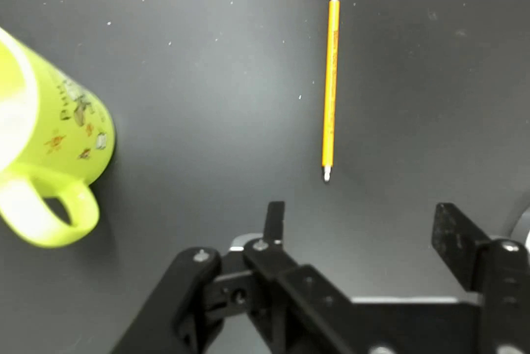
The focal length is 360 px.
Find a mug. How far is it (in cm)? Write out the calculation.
Position in the image: (73, 112)
Opposite edges: (47, 61), (47, 247)
Apparent span = 247 - 61 = 186 px
Physical span ≈ 9.7 cm
Depth = focal length · physical span / apparent span = 360 · 9.7 / 186 = 18.8 cm
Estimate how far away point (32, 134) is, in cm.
16.7
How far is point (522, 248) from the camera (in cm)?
12.1
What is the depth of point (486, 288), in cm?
9.2
